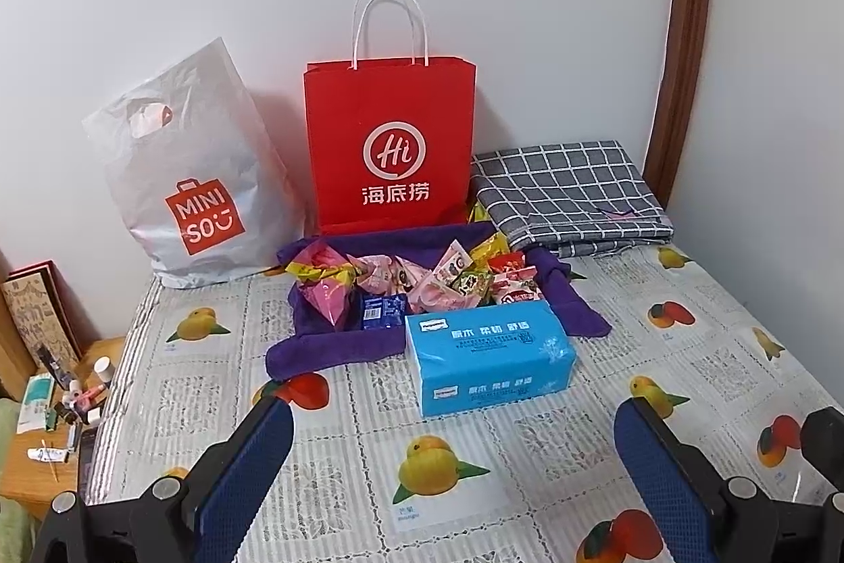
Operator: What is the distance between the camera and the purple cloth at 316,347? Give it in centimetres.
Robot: 41.3 cm.
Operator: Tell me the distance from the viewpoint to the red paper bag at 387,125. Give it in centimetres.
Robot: 51.5 cm.
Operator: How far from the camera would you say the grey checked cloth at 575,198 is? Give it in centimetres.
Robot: 68.3 cm.
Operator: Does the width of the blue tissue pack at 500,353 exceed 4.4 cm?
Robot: Yes.
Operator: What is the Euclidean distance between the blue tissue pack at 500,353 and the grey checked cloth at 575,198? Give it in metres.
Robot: 0.405 m.
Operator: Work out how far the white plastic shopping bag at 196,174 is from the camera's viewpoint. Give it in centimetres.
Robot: 42.7 cm.
